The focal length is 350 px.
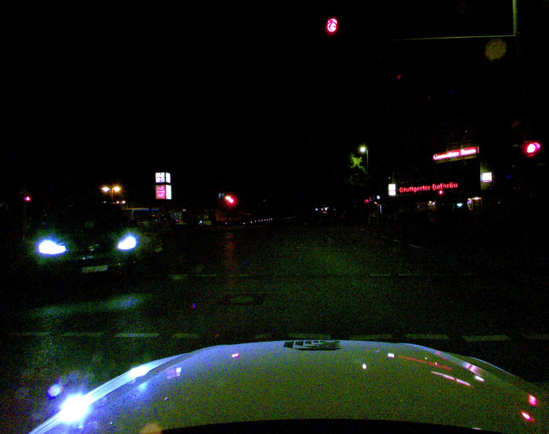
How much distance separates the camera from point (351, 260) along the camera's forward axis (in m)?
10.5

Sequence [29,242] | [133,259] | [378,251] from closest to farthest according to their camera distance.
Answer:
[133,259], [378,251], [29,242]

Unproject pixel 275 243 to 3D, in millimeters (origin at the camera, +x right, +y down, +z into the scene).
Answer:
(98, 1274, 16943)

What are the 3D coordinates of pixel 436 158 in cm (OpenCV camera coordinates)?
(1694, -604, 3454)

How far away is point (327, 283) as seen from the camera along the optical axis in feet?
23.8

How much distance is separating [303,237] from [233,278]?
42.7 ft

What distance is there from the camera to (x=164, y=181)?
31.2m

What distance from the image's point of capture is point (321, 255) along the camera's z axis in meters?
11.9

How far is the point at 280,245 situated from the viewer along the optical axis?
16.0 meters

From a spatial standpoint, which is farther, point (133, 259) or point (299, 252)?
point (299, 252)

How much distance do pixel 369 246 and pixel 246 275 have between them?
296 inches

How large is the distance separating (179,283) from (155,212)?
53242mm

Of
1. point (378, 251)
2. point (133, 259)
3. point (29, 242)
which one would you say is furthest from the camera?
point (29, 242)

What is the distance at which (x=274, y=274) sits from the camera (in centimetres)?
862

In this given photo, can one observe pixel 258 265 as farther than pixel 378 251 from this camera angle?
No

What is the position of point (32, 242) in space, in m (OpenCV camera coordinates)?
(-15.16, 1.54, 23.59)

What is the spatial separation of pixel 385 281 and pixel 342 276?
1008 millimetres

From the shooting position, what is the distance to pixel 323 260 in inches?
418

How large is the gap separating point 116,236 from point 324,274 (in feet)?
16.3

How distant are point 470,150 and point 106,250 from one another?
33.2 meters

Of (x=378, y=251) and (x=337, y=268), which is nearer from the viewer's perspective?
(x=337, y=268)

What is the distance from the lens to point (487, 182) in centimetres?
3142

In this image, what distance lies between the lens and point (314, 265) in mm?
9871
